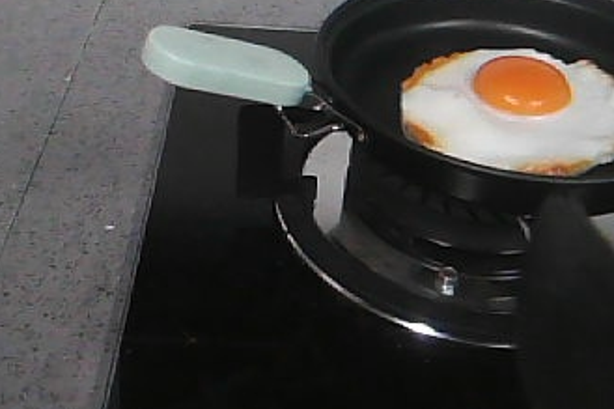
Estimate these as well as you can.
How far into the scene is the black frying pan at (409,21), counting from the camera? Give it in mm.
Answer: Approximately 455 mm.
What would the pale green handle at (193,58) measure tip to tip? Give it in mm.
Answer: Probably 64 mm.
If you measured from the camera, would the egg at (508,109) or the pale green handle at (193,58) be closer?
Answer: The pale green handle, by the look of it.
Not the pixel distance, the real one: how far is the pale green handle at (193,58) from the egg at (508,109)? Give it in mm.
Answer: Somewhere around 140 mm.
